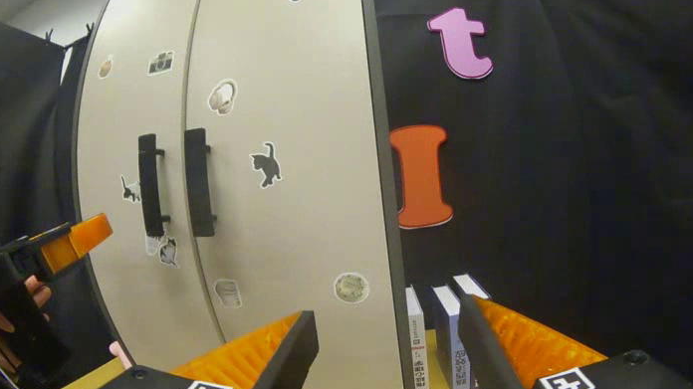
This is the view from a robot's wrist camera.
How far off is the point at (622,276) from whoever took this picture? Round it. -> 65cm
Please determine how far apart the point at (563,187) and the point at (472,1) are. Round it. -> 74cm
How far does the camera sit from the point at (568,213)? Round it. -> 79cm
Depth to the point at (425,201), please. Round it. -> 80cm
